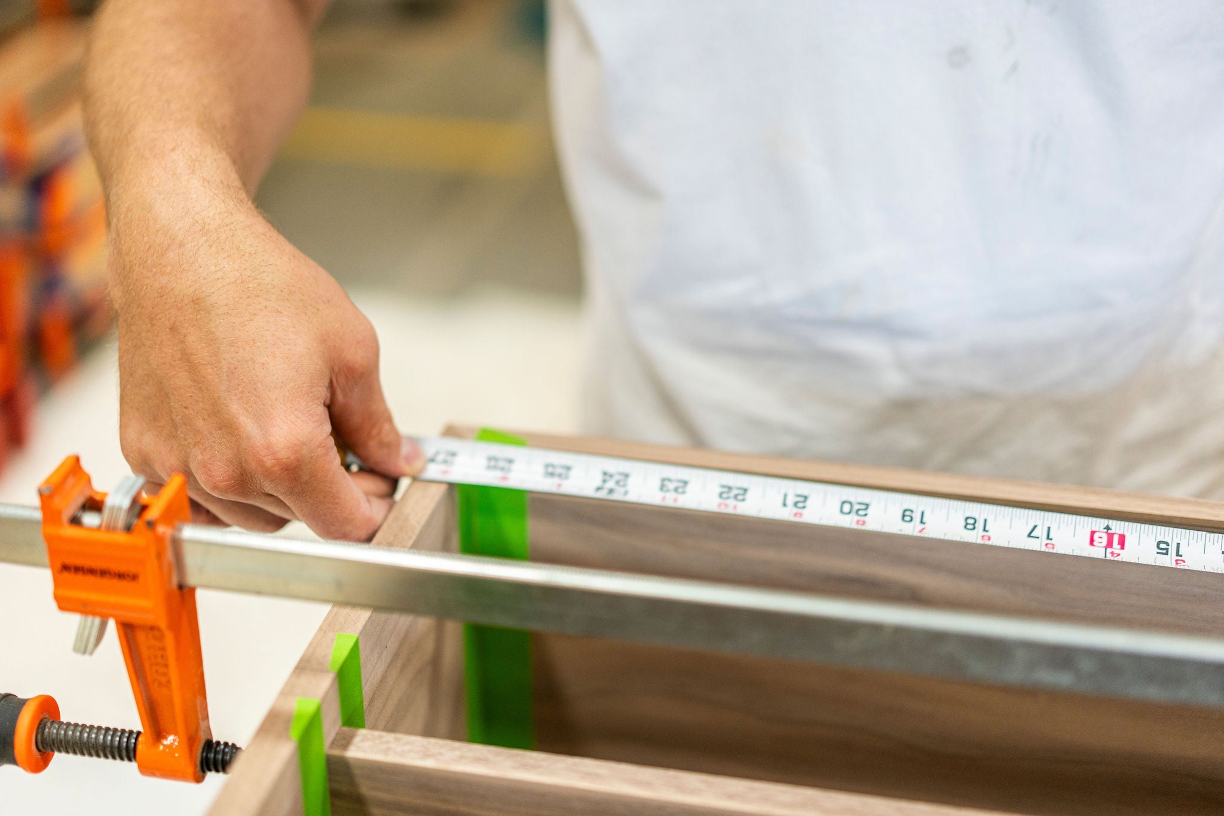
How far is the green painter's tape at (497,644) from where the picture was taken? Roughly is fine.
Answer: 68 cm
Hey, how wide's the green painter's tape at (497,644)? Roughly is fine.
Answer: 3 cm
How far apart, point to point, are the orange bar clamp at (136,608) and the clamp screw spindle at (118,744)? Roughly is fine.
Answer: 6 cm
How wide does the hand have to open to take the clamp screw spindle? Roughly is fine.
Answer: 1 cm
